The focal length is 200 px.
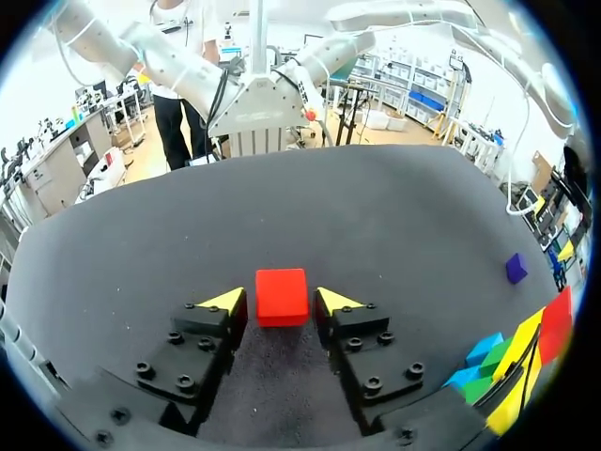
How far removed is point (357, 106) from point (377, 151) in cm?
119.1

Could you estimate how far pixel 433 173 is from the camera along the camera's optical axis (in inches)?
11.09

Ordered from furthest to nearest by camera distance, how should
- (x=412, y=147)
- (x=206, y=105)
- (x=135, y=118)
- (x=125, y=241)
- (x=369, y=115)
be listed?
1. (x=135, y=118)
2. (x=369, y=115)
3. (x=206, y=105)
4. (x=412, y=147)
5. (x=125, y=241)

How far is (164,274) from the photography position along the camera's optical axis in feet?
0.447

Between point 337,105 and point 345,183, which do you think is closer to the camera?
point 345,183

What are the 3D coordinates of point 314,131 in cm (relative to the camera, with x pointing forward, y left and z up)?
(222.7, -31.5, 105.9)

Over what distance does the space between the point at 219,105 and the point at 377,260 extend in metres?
0.491

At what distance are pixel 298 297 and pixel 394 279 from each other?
0.095 m

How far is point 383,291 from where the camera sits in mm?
138

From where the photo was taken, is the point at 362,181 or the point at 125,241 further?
the point at 362,181

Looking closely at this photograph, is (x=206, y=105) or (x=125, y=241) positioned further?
(x=206, y=105)

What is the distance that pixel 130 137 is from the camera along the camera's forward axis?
2230 millimetres

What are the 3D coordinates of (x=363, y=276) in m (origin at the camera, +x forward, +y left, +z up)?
(0.148, -0.061, -0.047)

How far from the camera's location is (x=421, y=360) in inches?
3.73

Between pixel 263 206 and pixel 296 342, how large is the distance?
0.424 feet

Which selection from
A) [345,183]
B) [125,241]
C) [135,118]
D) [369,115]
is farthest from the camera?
[135,118]

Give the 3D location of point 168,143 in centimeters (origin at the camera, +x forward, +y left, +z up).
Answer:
(92.3, 67.9, 42.8)

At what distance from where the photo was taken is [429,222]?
0.641 feet

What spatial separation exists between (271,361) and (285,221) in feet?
0.396

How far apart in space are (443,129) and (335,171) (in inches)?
171.10

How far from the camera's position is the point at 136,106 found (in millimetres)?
2558

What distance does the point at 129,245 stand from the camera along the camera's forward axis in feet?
0.488

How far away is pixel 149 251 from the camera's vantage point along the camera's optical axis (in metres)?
0.149
